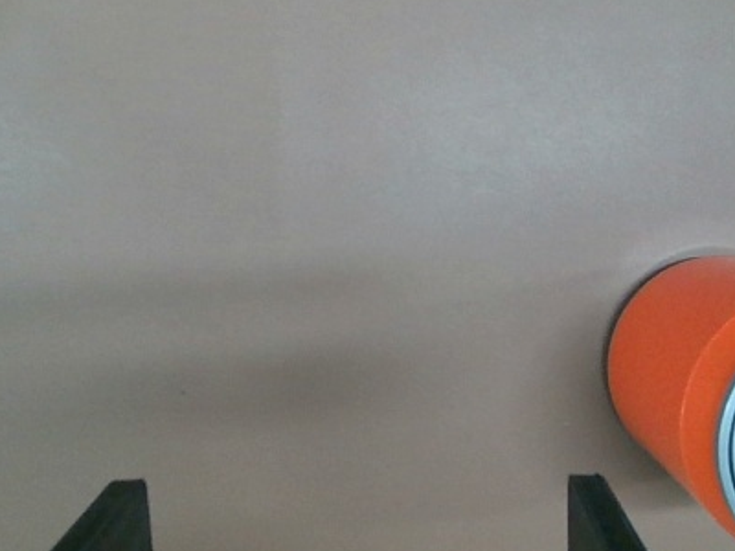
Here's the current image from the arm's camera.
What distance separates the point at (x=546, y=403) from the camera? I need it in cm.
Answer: 60.2 cm
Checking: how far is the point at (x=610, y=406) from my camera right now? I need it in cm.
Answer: 60.0 cm
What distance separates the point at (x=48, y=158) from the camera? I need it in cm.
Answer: 60.0 cm
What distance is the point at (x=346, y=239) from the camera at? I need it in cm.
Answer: 59.5 cm
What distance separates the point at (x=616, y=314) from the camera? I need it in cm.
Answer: 59.0 cm
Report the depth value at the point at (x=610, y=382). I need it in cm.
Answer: 58.2 cm
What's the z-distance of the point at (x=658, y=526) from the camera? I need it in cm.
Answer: 61.1 cm
